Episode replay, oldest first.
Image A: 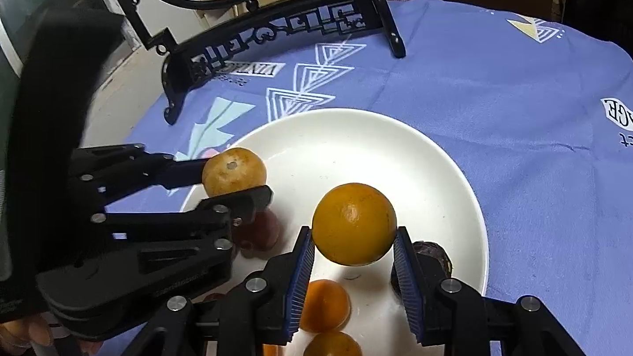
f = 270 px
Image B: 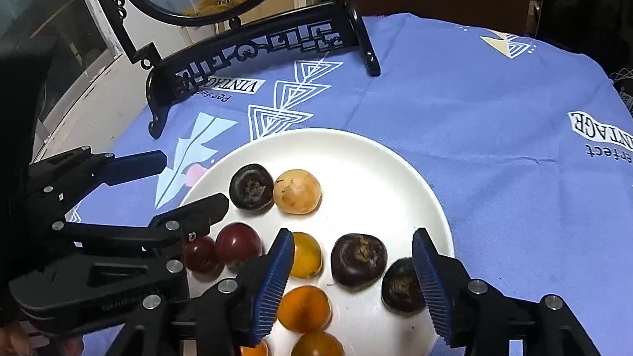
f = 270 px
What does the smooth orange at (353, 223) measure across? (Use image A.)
Around 3.4 cm across.
